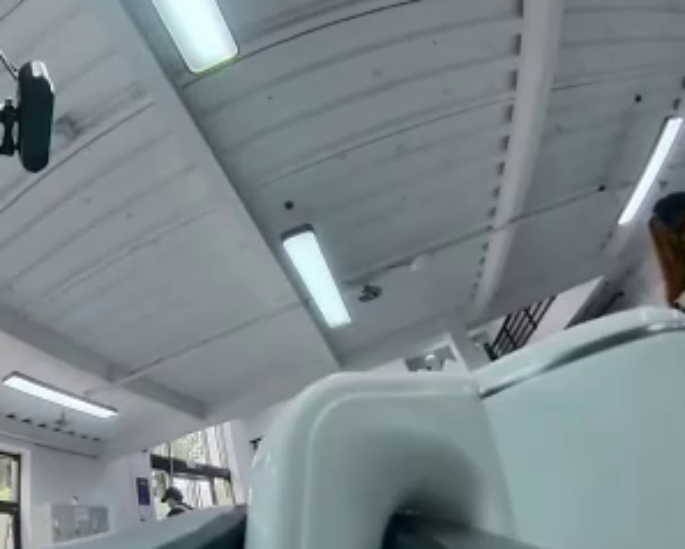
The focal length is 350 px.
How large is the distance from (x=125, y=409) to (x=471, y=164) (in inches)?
178.08

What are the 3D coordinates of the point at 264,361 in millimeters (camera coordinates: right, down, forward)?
(-883, 966, 3772)

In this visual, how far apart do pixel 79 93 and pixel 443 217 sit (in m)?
2.60

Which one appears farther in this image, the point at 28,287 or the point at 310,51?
the point at 28,287

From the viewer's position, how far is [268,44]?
153.1cm

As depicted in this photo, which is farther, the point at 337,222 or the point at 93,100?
the point at 337,222

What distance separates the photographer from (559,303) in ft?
17.12

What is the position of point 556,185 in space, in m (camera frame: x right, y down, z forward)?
(1.894, -0.832, 2.907)

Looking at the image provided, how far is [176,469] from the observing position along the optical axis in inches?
199.11

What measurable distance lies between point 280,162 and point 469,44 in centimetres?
127.2

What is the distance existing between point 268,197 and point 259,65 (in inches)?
31.64

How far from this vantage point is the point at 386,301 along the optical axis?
3589 mm

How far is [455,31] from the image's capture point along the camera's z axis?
5.706 feet

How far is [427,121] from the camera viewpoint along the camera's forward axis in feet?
7.04

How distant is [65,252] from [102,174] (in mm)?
657

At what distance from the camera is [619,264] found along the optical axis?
386.8cm

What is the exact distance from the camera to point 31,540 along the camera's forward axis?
2.39 metres

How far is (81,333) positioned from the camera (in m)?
2.42

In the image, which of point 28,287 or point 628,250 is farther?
point 628,250

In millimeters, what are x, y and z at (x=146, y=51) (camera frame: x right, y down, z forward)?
(-741, -912, 1181)

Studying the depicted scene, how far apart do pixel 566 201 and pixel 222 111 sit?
3029 millimetres

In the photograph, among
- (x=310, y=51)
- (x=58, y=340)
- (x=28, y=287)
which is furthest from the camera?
(x=58, y=340)

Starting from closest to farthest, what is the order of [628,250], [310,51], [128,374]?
[310,51] → [128,374] → [628,250]
